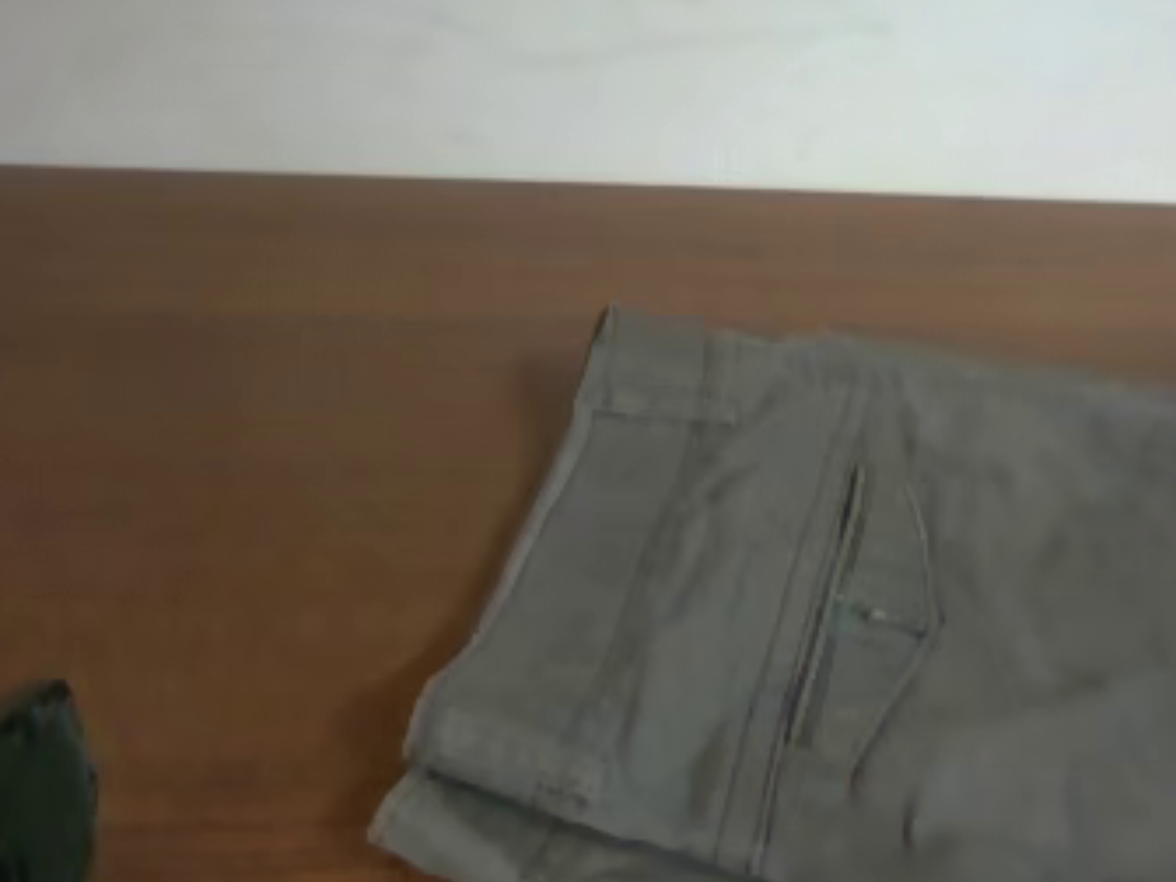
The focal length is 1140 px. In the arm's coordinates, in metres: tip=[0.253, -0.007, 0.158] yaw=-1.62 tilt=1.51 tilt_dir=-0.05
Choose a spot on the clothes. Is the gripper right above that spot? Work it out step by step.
Clothes: at (1104, 645)
Where the gripper would land: below the image
Gap right in the image ≈ 0.151 m
Gap up in the image ≈ 0.190 m
Image right, in the arm's axes = (cos(yaw), sin(yaw)) = (cos(-1.62), sin(-1.62)) = (-0.049, -0.999)
Image up, in the arm's axes = (-sin(yaw), cos(yaw)) = (0.999, -0.049)
Move = gap right * image right + gap up * image up = 0.151 * (-0.049, -0.999) + 0.190 * (0.999, -0.049) = (0.182, -0.160) m
Target = tip + move = (0.253, -0.007) + (0.182, -0.160) = (0.435, -0.167) m
Length of the move = sqrt(0.182^2 + (-0.160)^2) = 0.242 m
Lined up (within 0.02 m)? 0.242 >= 0.02, so no
